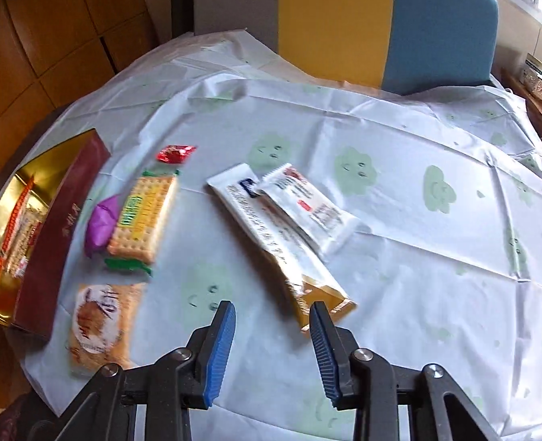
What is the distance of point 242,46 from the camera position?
2.016 ft

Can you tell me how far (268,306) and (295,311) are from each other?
0.071 ft

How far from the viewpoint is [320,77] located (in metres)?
0.761

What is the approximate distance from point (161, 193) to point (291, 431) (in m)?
0.226

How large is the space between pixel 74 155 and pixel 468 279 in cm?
53.5

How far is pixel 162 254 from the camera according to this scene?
0.666 ft

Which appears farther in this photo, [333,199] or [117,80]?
[117,80]

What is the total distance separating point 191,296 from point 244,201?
9.3 centimetres

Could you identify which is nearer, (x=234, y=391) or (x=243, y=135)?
(x=234, y=391)

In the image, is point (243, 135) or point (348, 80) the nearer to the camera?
point (243, 135)

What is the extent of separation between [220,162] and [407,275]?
21.4cm

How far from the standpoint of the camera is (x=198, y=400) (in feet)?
0.194

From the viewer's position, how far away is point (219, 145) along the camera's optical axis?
0.899 feet

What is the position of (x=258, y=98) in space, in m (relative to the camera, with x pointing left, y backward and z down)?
(0.018, -0.312, -0.169)

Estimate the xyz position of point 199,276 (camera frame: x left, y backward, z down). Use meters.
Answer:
(0.058, -0.190, 0.045)

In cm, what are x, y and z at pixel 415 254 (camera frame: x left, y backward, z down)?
(-12.7, -18.9, 2.8)

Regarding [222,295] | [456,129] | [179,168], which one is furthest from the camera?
[456,129]

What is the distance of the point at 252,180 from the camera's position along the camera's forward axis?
24.0cm

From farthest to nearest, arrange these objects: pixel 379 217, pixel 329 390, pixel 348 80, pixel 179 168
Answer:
1. pixel 348 80
2. pixel 179 168
3. pixel 379 217
4. pixel 329 390

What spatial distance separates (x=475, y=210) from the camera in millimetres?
207

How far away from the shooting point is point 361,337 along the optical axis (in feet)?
0.513

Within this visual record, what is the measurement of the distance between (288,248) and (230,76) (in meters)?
0.372

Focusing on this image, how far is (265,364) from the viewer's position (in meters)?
0.150
